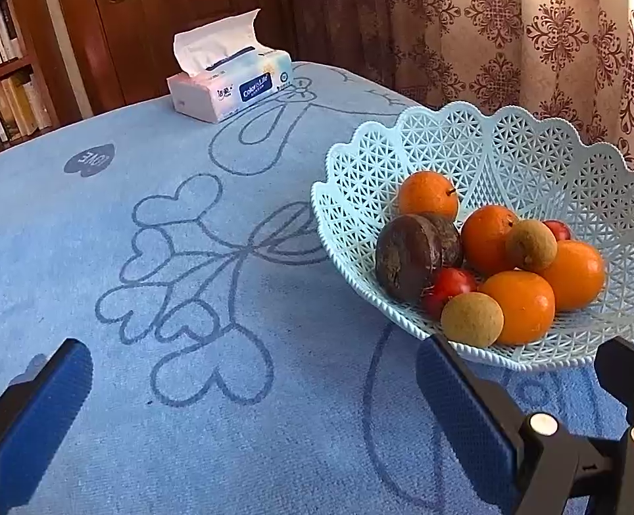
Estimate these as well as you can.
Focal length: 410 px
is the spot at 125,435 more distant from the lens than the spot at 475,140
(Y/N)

N

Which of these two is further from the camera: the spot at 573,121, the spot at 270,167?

the spot at 573,121

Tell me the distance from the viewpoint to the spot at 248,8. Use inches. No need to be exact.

about 47 in

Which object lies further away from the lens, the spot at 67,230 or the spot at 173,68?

the spot at 173,68

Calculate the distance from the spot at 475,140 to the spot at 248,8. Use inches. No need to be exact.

about 49 in

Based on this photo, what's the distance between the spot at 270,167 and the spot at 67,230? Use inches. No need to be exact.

about 7 in

